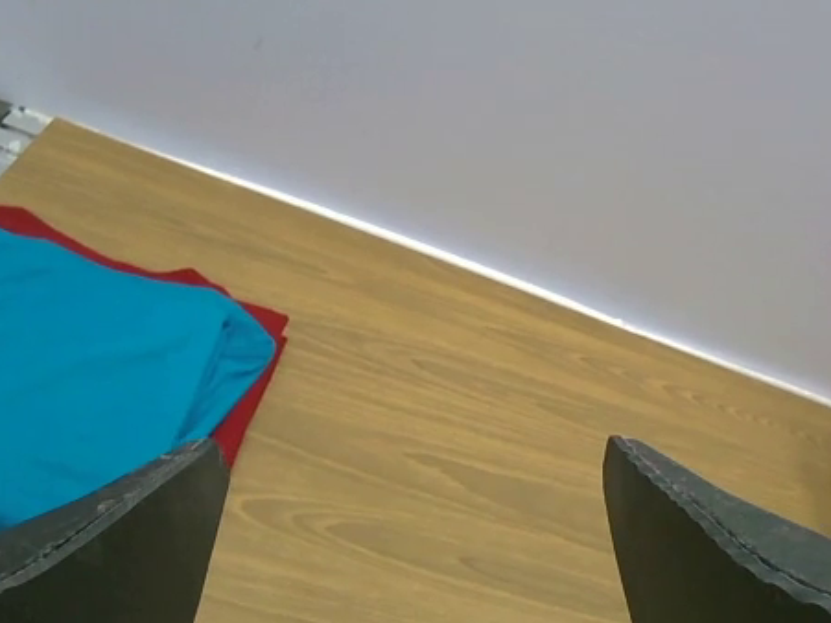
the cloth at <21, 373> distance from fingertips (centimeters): 36.7
